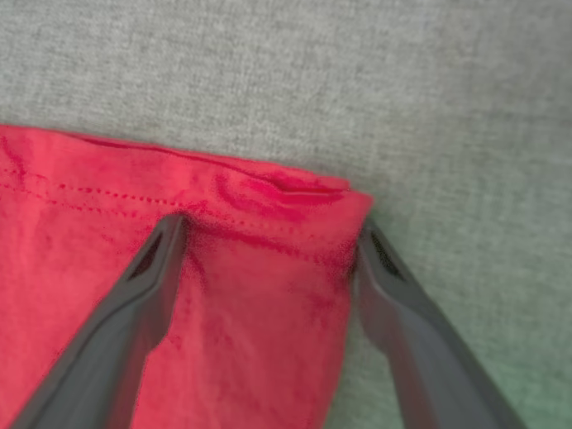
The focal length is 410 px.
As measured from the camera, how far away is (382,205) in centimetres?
9.3

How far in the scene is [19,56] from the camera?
11.1 cm

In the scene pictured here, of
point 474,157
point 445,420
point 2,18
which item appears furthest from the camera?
point 2,18

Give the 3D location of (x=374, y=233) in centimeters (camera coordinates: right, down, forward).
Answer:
(1.9, 0.4, 9.0)

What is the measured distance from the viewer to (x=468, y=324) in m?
0.090

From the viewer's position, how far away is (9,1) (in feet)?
0.370

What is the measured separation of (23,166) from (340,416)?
0.110m

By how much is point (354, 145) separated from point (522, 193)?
0.121 feet

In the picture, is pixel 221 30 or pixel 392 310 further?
pixel 221 30

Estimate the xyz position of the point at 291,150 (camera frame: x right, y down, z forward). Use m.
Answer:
(0.001, -0.016, 0.097)

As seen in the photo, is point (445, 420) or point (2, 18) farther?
point (2, 18)

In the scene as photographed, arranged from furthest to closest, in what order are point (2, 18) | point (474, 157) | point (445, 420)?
1. point (2, 18)
2. point (474, 157)
3. point (445, 420)

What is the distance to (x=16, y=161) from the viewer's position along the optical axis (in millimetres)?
114

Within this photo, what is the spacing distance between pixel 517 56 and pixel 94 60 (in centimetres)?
10.5

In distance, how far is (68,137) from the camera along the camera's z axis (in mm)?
107

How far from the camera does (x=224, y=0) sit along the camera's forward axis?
10.1cm

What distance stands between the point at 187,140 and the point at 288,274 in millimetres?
43

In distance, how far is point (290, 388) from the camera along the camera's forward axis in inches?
3.93

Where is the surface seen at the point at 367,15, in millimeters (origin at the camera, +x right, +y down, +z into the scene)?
(19, -47, 94)

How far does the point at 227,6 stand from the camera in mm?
100

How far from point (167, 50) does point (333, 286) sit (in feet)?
0.242

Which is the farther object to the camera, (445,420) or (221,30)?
(221,30)

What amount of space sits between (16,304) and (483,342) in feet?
0.411
